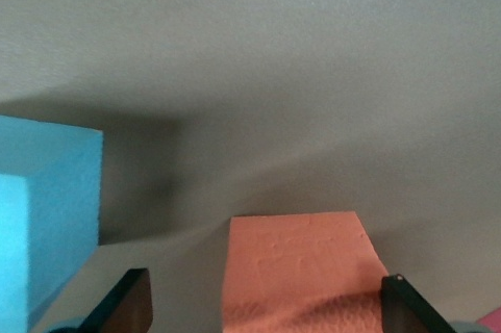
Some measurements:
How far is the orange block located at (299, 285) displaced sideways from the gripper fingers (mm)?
I'd say 12 millimeters to the right.
